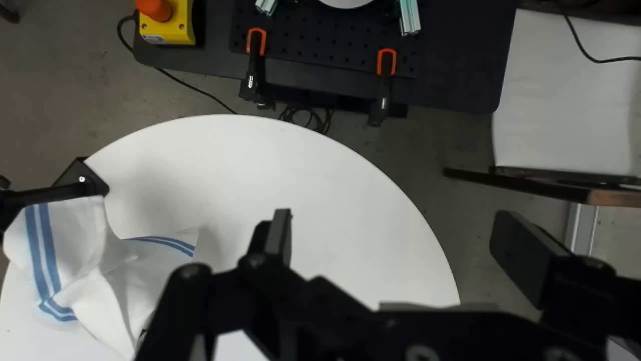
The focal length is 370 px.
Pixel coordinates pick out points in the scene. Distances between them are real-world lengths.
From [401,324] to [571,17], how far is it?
112.5cm

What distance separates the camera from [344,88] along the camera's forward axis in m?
0.619

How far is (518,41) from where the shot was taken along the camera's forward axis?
3.029 feet

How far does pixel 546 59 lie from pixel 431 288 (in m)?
0.670

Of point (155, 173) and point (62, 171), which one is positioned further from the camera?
point (62, 171)

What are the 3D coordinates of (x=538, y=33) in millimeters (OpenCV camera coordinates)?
(542, -371, 920)

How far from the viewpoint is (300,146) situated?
2.276 feet

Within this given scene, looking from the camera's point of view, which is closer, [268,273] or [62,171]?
[268,273]

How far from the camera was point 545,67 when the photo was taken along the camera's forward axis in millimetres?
928

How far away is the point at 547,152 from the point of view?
0.947m

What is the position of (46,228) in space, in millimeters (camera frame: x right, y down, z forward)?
(-359, 61, 479)

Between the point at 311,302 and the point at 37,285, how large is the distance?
499 mm

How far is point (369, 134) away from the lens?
1.505 meters

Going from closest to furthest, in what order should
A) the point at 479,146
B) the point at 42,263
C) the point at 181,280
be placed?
the point at 181,280, the point at 42,263, the point at 479,146

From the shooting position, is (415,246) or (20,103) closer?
(415,246)

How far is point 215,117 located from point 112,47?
1.146 metres

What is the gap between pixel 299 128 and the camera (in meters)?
0.696

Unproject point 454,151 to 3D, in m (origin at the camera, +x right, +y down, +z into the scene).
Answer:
(0.544, -0.123, 1.503)

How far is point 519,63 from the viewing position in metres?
0.930

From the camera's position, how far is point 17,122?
61.51 inches

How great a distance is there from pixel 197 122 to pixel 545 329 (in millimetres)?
707

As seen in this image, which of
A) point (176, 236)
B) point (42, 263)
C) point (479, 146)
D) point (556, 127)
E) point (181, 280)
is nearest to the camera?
point (181, 280)

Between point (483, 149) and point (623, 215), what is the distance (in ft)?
1.897
